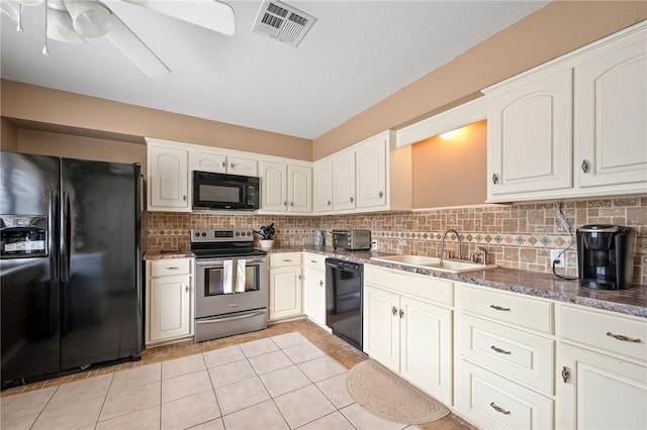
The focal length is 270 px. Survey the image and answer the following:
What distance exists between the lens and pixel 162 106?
9.74 feet

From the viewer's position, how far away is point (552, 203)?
176cm

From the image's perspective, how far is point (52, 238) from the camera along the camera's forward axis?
2.15 metres

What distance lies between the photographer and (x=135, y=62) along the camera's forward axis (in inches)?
64.9

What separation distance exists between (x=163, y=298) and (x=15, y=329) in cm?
99

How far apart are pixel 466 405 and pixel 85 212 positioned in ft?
10.3

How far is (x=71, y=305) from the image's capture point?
7.32 feet

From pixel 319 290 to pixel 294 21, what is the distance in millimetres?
2575

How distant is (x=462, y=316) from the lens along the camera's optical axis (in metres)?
1.66

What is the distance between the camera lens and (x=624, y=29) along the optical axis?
1271 millimetres

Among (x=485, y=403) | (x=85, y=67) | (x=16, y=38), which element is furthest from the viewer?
(x=85, y=67)

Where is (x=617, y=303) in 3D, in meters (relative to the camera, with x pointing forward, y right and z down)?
(1.10, 1.18, 0.36)

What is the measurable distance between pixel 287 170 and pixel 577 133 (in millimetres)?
3008

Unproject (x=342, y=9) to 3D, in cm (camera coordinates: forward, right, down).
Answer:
(162, 11, -123)

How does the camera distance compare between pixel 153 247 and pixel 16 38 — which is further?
pixel 153 247

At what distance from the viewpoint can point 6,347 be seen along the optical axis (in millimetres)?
2039

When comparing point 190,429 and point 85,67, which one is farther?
point 85,67

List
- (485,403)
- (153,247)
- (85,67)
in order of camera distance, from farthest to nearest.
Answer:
(153,247) > (85,67) > (485,403)

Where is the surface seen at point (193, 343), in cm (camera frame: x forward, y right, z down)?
(285, -136, 135)

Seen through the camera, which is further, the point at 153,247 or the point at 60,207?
the point at 153,247

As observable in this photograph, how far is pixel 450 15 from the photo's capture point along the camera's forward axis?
1650 millimetres

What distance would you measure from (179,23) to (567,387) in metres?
2.89

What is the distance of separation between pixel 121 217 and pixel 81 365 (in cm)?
128
